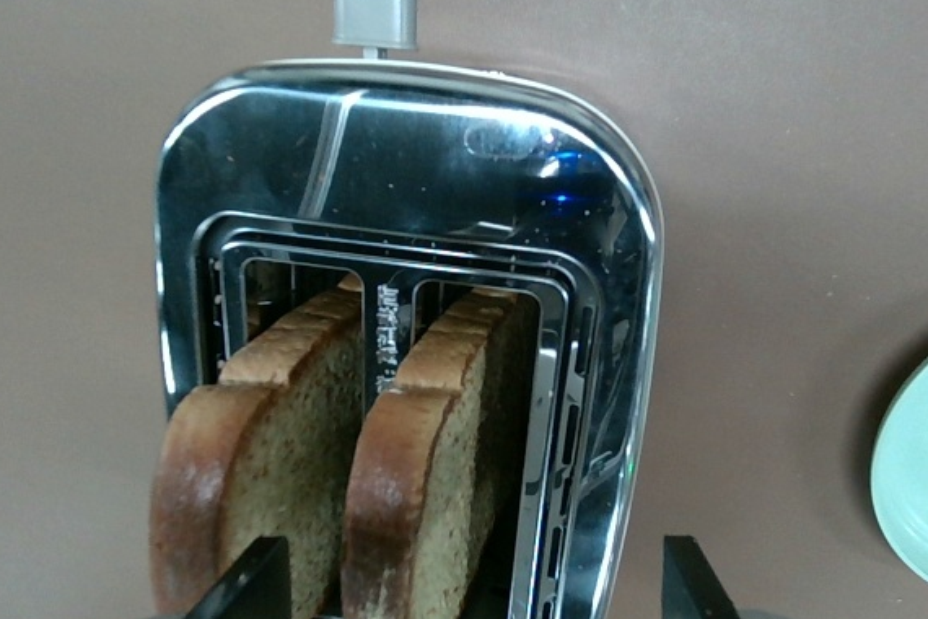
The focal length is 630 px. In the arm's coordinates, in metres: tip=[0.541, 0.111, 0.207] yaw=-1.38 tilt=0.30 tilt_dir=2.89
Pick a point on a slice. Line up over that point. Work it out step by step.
Slice: pixel (438, 460)
Spot straight below the gripper: (504, 451)
Gap right in the image ≈ -0.010 m
Gap up in the image ≈ 0.024 m
Image right, in the arm's axes = (cos(yaw), sin(yaw)) = (cos(-1.38), sin(-1.38)) = (0.190, -0.982)
Image up, in the arm's axes = (-sin(yaw), cos(yaw)) = (0.982, 0.190)
Move = gap right × image right + gap up × image up = -0.010 × (0.190, -0.982) + 0.024 × (0.982, 0.190) = (0.022, 0.014) m
Goal = tip + move = (0.541, 0.111) + (0.022, 0.014) = (0.563, 0.125) m
Length of the move = √(0.022² + 0.014²) = 0.026 m
Already lined up (within 0.02 m)? 0.026 ≥ 0.02, so no
